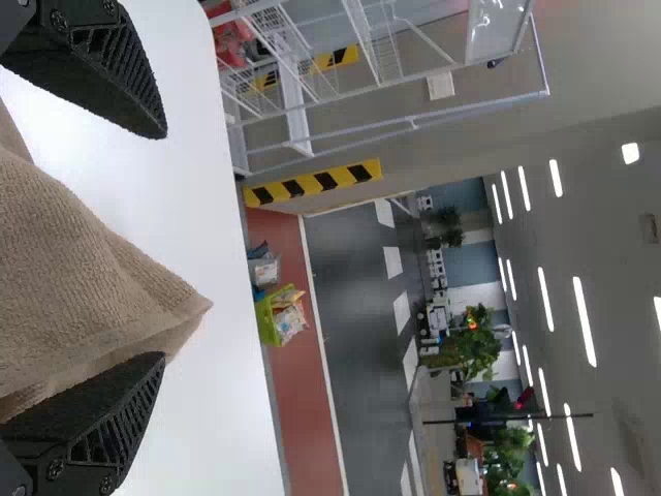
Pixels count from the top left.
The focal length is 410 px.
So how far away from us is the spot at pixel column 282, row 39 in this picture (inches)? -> About 76.0 inches.
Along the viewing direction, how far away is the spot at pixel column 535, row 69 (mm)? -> Its depth is about 1864 millimetres.
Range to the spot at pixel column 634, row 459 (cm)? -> The spot at pixel column 634, row 459 sits about 473.7 centimetres away.
